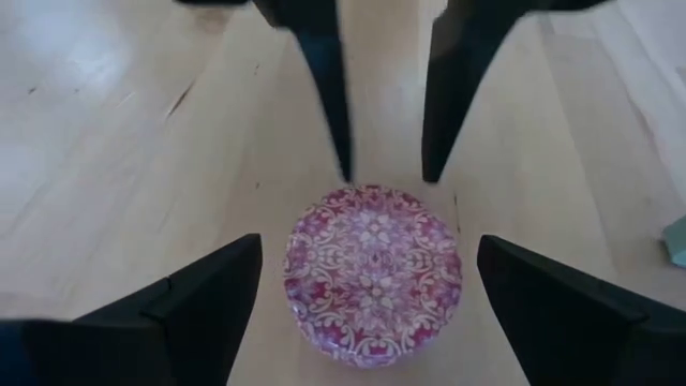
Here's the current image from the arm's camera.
Measured from the fingertips, the round patterned bowl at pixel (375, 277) is 0.9 cm away.
